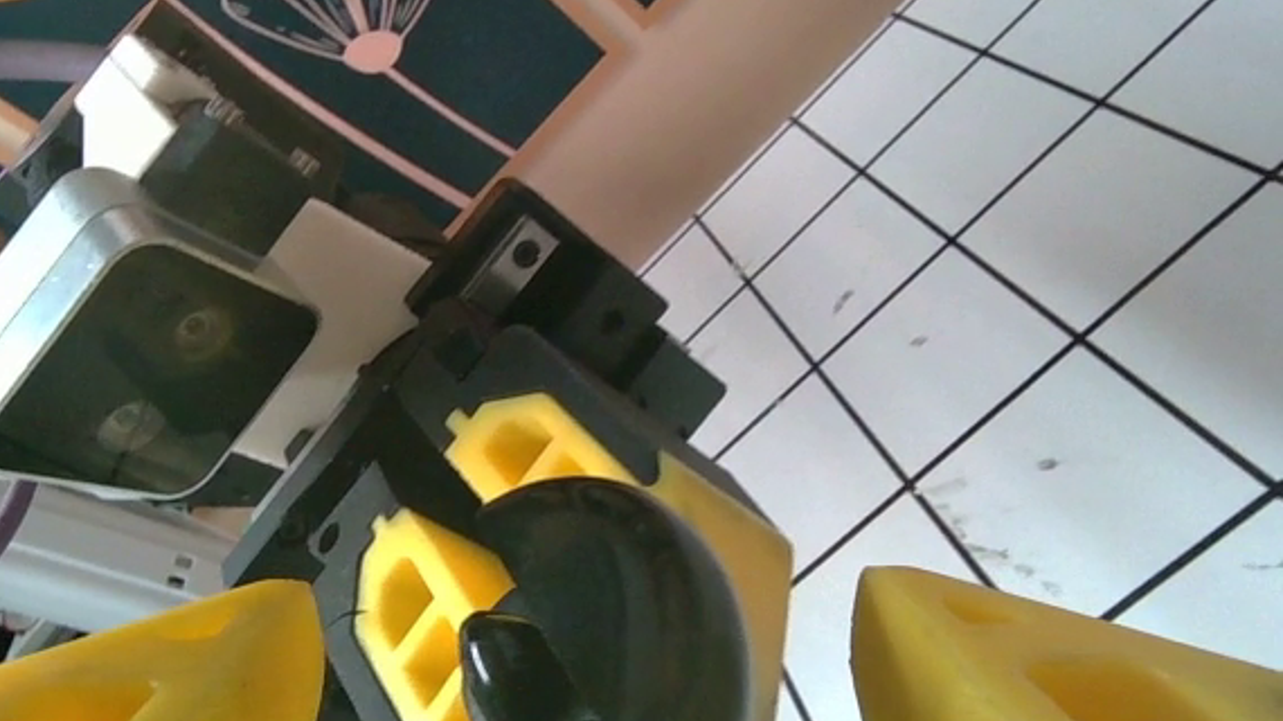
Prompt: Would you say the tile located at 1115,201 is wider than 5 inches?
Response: no

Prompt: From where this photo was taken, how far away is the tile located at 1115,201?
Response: The depth of the tile located at 1115,201 is 16.5 inches.

